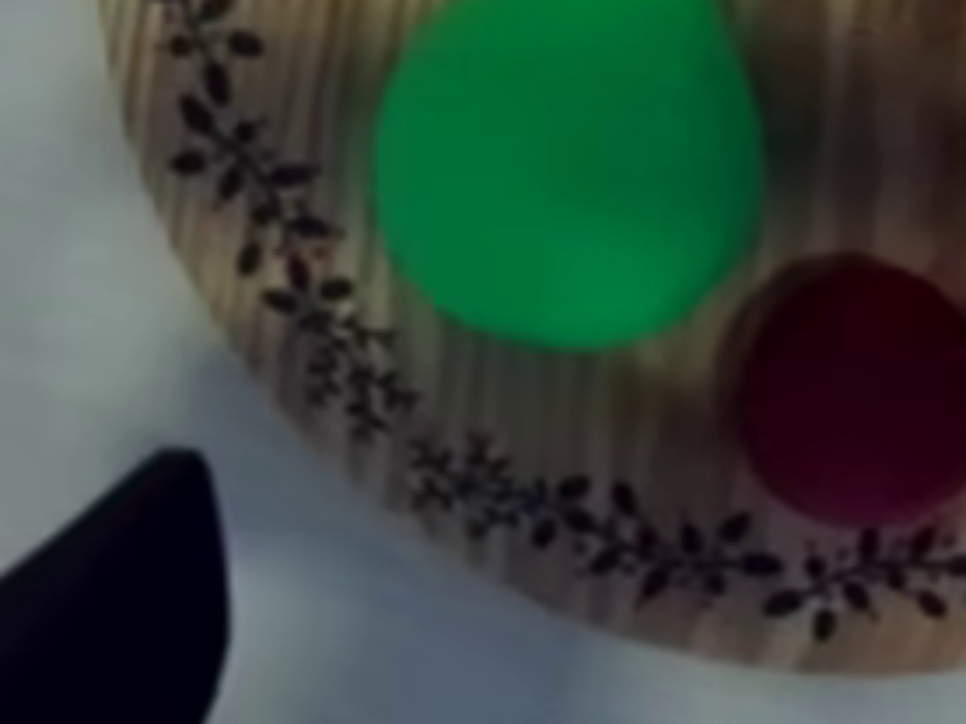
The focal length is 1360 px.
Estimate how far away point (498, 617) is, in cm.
30.6
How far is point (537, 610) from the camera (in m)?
0.305
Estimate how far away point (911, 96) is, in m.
0.270
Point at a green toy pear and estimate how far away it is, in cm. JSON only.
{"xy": [565, 131], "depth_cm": 22.4}
